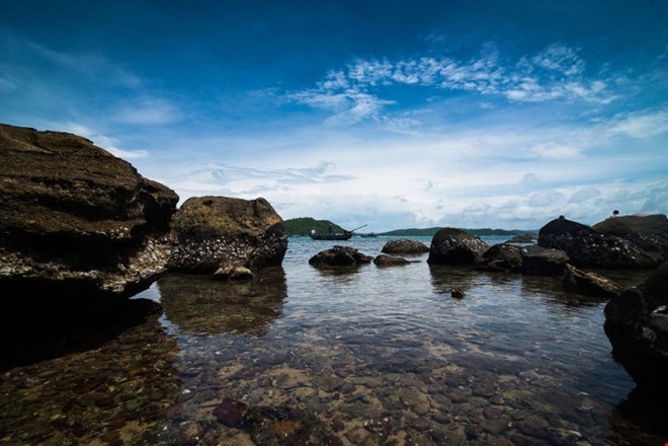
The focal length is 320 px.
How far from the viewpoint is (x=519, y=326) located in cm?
904

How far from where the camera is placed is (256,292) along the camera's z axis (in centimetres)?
1459

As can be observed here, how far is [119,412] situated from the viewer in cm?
486

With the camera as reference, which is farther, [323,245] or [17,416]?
[323,245]

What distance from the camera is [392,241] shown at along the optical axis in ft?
139

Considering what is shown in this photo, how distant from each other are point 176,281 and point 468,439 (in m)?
17.1

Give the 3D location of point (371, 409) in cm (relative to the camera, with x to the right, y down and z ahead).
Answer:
(59, 288, 500)

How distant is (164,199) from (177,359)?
21.5 ft

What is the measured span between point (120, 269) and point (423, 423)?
7927 millimetres

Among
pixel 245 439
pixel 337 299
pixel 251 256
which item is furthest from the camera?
pixel 251 256

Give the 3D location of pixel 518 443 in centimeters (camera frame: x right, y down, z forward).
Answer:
(236, 281, 413)

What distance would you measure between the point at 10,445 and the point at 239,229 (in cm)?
1804

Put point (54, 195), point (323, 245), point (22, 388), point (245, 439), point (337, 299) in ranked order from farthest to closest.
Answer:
point (323, 245) > point (337, 299) > point (54, 195) > point (22, 388) > point (245, 439)

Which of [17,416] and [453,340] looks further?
[453,340]

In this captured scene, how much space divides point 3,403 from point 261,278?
555 inches

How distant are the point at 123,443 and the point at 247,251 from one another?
58.9ft

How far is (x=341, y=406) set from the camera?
16.6 feet

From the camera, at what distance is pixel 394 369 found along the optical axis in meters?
6.36

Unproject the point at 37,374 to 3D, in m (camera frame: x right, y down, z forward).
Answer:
(-5.52, 2.82, 6.02)

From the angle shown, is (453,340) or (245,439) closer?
(245,439)

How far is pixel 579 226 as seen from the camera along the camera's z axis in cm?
2355

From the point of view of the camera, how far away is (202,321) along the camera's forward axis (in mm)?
9758

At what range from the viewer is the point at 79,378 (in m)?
5.91
